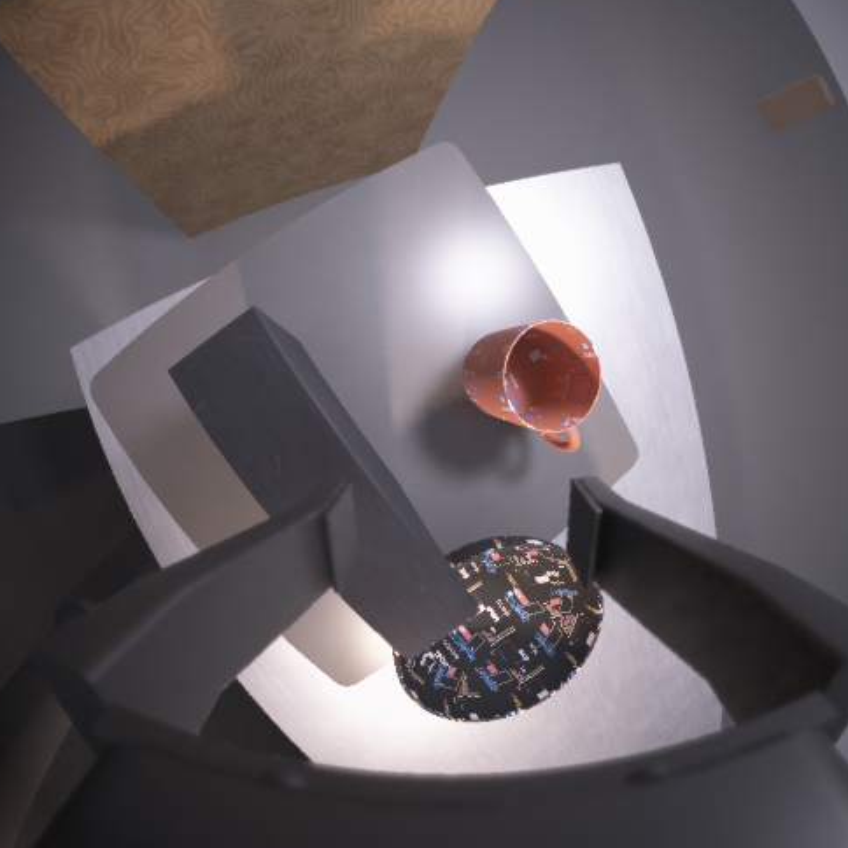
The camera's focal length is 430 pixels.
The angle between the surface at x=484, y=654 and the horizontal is 40 deg.
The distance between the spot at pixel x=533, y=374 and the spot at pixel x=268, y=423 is 306 millimeters.
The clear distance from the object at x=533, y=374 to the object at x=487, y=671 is 79 millimeters.
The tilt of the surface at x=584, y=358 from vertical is 0 deg.
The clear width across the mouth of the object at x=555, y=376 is 82 millimeters.
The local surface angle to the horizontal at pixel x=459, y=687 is 61 deg.
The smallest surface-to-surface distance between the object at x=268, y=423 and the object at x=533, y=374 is 98 millimeters.
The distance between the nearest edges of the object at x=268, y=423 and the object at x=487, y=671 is 55 millimeters.
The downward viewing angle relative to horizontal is 76 deg.
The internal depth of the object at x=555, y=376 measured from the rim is 93 millimeters.
